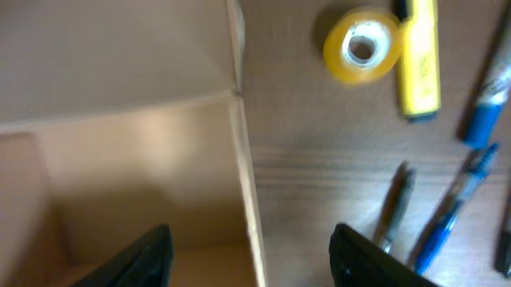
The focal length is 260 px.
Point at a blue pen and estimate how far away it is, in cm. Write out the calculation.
Position in the image: (476, 174)
Edges: (415, 266), (494, 143)
Apparent size = sqrt((494 - 415)^2 + (266 - 143)^2) = 146 px
Physical size ≈ 13.4 cm
Distance = focal length * physical size / apparent size = 260 * 13.4 / 146 = 23.9 cm
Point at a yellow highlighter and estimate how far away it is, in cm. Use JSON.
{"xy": [419, 76], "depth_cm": 20.9}
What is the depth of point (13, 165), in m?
0.208
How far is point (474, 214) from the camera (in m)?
0.245
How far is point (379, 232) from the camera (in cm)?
24.7
